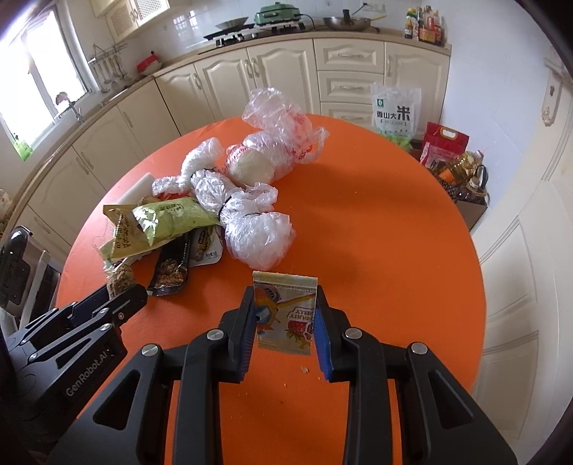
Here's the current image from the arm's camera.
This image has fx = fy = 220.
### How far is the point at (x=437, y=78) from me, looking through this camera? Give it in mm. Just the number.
774

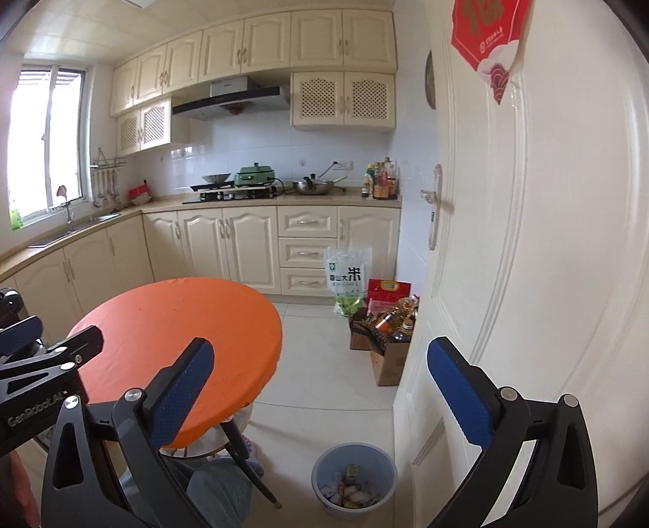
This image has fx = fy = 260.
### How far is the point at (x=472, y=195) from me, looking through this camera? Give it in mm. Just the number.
440

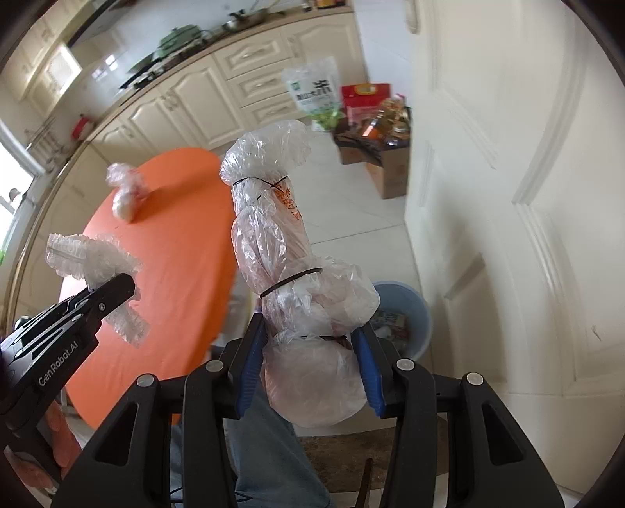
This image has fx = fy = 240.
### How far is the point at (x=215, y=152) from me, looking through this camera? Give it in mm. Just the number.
1554

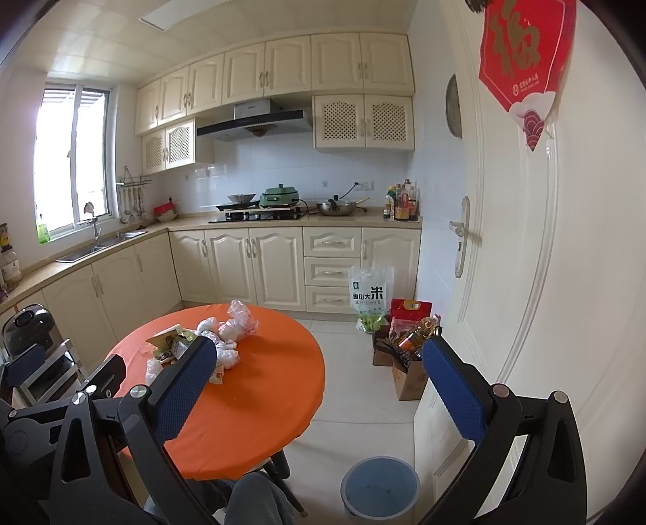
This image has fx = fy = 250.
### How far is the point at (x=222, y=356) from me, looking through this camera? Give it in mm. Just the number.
457

